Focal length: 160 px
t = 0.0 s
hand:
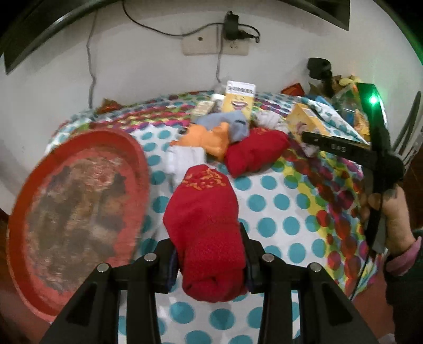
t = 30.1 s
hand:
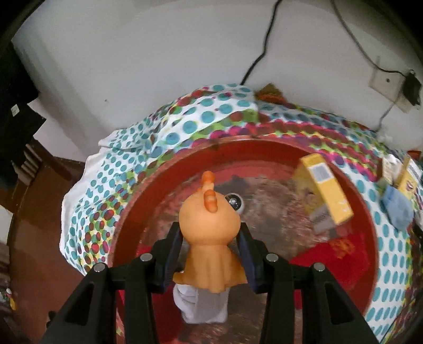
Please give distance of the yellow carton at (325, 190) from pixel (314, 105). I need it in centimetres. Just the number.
26.2

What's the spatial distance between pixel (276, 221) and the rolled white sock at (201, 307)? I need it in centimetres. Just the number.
12.9

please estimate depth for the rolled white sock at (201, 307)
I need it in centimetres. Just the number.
10.8

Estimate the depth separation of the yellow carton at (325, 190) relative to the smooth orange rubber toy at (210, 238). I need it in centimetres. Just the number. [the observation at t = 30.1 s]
4.4

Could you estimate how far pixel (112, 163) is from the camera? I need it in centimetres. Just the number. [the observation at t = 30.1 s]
45.4

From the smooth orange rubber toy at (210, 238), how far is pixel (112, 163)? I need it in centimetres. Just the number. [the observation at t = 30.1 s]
48.2

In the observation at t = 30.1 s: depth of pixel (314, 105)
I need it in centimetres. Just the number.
28.3

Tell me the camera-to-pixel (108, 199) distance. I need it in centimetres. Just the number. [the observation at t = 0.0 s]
19.4

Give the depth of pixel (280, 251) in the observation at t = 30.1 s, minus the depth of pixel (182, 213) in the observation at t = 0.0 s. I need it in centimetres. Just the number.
6.7

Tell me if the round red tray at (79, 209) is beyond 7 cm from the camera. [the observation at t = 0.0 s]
yes

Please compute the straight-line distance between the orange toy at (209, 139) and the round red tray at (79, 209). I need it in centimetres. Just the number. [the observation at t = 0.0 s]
21.5

